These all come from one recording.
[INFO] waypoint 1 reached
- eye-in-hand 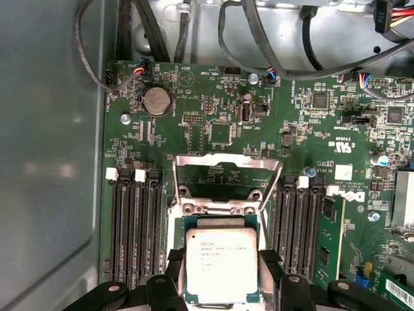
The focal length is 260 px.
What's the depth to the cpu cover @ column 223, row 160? 19.0 centimetres.
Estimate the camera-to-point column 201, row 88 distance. 19.3 centimetres.
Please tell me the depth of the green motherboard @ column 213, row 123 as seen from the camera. 19.4 centimetres.
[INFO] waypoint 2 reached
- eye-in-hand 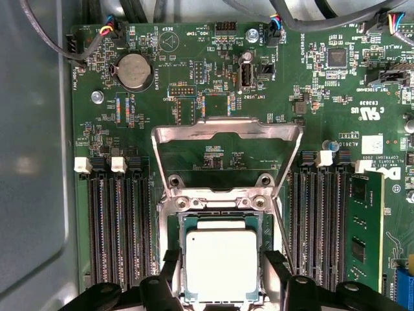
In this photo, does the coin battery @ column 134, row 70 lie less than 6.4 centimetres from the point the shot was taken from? No.
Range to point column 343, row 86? 15.5 centimetres.
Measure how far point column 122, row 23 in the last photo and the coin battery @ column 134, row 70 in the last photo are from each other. 2.6 centimetres.
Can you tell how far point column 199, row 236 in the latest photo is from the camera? 15.1 centimetres.
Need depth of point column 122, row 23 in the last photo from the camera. 14.4 centimetres.
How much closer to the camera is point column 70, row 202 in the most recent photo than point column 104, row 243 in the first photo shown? 4.2 centimetres.
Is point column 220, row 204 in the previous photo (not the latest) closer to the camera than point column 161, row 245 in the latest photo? No.
